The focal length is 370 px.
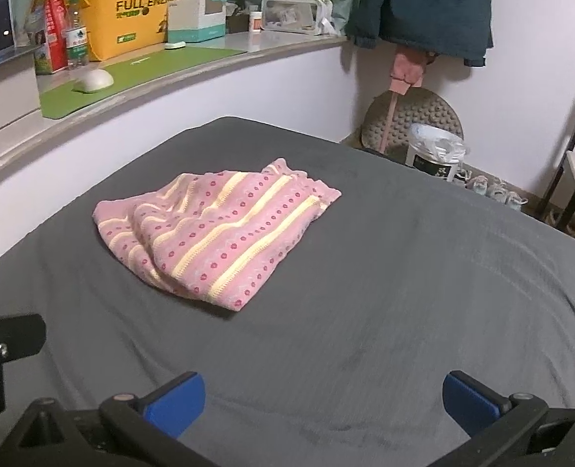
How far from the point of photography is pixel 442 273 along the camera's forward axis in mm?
455

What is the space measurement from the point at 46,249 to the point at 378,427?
50.5 cm

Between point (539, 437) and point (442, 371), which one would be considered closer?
point (539, 437)

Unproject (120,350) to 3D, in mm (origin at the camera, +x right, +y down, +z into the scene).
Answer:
(-181, 118, 349)

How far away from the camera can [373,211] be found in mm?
555

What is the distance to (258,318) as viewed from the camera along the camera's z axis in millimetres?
391

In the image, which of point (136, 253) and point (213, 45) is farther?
point (213, 45)

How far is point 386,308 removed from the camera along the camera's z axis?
40.5 cm

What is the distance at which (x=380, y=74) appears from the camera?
1314 millimetres

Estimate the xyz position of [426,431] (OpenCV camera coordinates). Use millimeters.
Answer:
(127, 181, 288)

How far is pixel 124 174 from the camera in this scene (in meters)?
0.62

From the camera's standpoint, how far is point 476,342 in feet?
1.21

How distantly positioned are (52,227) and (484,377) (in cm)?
63.8

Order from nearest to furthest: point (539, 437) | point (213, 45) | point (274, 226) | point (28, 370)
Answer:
point (539, 437)
point (28, 370)
point (274, 226)
point (213, 45)

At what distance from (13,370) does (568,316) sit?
0.72 meters

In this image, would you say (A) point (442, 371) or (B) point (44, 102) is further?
(B) point (44, 102)

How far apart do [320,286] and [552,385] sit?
307 mm

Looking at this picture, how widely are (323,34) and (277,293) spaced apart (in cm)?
99.6

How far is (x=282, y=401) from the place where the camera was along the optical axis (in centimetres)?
31.5

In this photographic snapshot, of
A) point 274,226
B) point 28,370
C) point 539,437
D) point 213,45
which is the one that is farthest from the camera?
point 213,45

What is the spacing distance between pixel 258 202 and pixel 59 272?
0.953ft

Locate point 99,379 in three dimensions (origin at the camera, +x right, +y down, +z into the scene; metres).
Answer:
(-0.197, 0.140, 0.320)

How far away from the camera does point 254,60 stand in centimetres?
84.8
